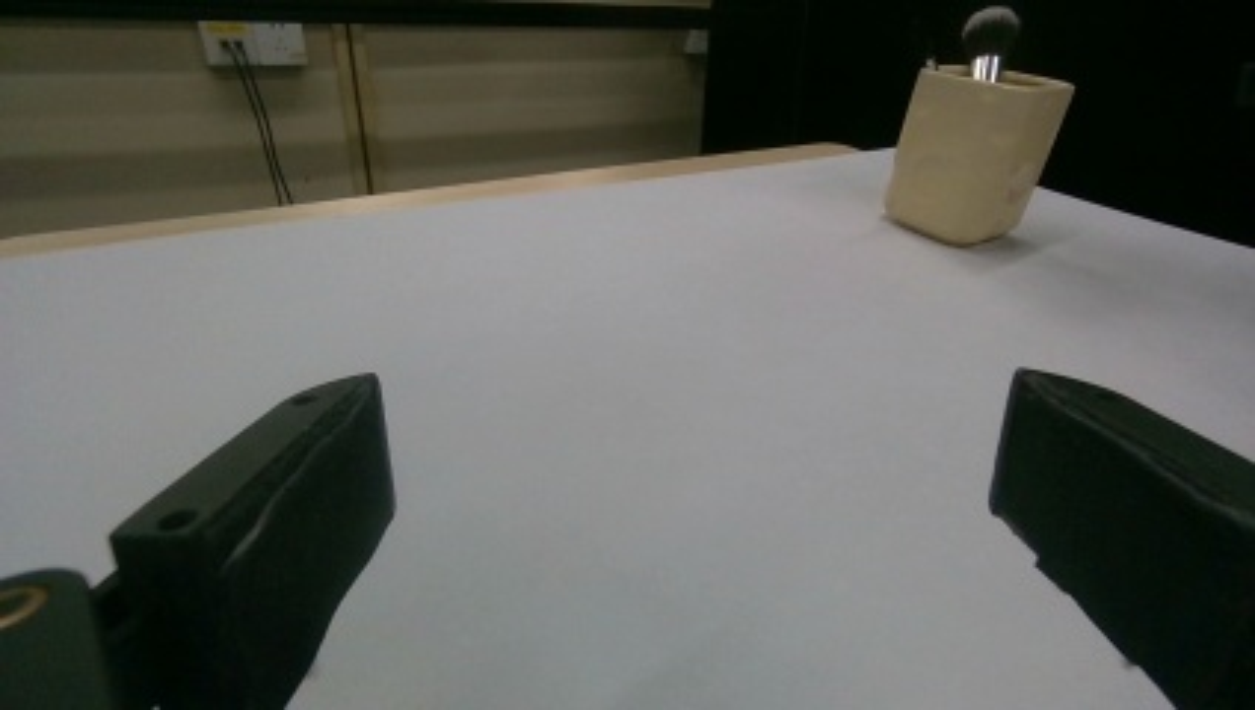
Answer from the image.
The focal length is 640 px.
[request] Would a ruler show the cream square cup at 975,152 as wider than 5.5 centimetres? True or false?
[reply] True
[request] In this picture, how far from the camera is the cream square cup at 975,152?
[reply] About 42.4 centimetres
